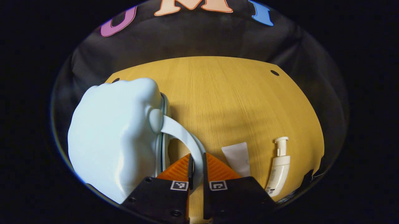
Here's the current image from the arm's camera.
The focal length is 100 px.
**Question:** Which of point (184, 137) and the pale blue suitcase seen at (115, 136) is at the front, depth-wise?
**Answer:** pale blue suitcase seen at (115, 136)

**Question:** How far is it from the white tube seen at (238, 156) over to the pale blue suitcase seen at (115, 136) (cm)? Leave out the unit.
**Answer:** 19.6

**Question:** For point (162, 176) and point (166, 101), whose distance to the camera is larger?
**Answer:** point (166, 101)

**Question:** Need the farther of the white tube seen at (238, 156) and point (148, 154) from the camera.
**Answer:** white tube seen at (238, 156)

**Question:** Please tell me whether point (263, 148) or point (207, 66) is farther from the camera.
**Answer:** point (207, 66)

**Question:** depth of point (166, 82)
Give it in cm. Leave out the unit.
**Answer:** 31.0

